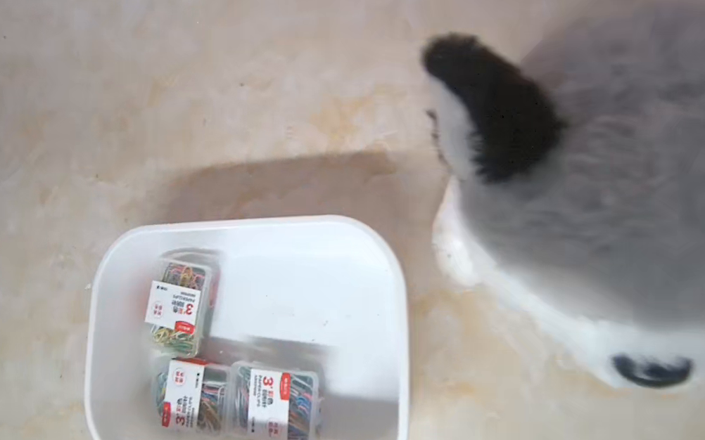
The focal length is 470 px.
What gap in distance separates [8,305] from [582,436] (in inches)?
20.96

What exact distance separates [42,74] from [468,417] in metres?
0.534

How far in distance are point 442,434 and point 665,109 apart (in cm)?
26.2

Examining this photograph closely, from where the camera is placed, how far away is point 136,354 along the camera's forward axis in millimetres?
376

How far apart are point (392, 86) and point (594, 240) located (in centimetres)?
27.1

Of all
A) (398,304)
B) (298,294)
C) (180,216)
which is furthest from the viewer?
(180,216)

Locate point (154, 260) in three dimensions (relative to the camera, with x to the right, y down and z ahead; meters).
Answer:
(-0.168, 0.032, 0.388)

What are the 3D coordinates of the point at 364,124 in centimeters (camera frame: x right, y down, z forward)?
(0.9, -7.0, 37.8)

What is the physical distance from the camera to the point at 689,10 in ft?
0.418

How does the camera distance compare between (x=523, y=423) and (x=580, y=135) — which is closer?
(x=580, y=135)

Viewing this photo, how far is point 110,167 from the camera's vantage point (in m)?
0.454

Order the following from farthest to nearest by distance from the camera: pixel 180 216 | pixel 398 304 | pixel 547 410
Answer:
1. pixel 180 216
2. pixel 547 410
3. pixel 398 304

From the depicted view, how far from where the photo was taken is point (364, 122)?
0.379m

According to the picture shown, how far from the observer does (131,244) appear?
0.359 metres

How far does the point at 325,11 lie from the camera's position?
0.405 m

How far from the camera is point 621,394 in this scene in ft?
0.986

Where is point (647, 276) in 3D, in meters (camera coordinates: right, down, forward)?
(0.076, 0.014, 0.127)

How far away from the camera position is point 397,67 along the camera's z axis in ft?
1.237

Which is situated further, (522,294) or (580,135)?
(522,294)

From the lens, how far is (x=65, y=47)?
49.7 cm

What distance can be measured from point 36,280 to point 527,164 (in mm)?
502

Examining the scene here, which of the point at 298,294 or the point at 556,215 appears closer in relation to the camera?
the point at 556,215

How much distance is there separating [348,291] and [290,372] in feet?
0.229
